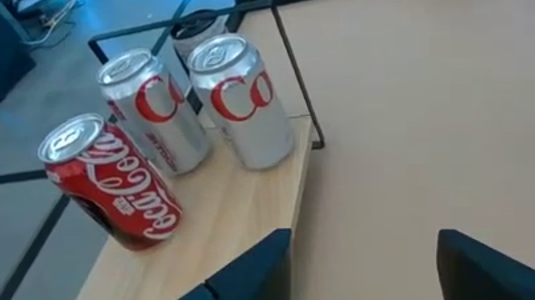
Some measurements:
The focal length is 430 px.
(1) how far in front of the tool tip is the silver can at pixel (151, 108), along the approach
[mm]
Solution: 300 millimeters
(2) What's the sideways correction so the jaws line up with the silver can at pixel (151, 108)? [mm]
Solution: 173 millimeters left
